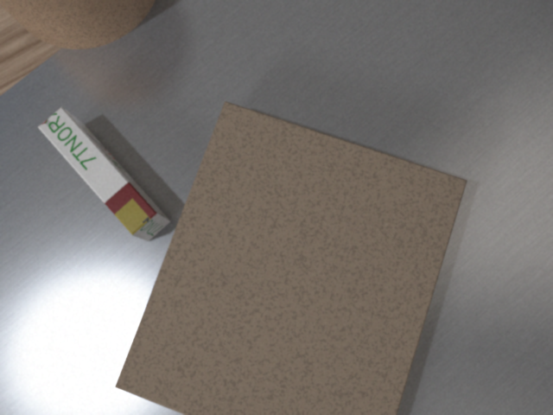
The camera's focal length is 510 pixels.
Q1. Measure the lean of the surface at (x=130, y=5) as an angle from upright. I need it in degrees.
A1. 1

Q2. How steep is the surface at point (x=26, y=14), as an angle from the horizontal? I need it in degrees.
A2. 89

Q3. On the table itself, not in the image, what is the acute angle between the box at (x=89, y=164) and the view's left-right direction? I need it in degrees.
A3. 47

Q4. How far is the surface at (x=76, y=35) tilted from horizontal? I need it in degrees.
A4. 89

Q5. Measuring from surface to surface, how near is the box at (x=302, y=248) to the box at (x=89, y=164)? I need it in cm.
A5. 1.1

